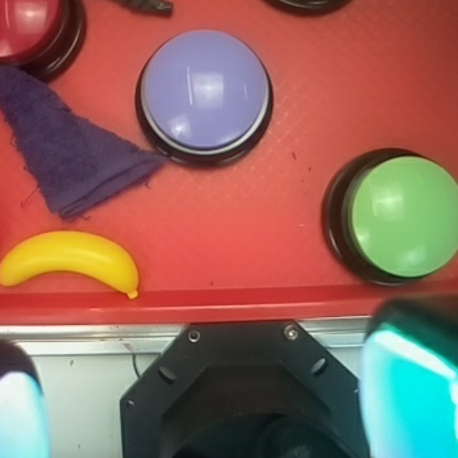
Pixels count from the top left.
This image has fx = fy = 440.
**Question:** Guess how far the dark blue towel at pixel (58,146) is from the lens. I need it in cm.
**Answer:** 26.7 cm.

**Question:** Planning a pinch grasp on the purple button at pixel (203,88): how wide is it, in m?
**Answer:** 0.079 m, roughly.

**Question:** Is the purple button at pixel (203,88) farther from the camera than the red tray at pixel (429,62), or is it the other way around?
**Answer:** That would be the red tray.

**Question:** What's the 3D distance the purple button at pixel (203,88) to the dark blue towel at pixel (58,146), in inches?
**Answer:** About 3.8 in.

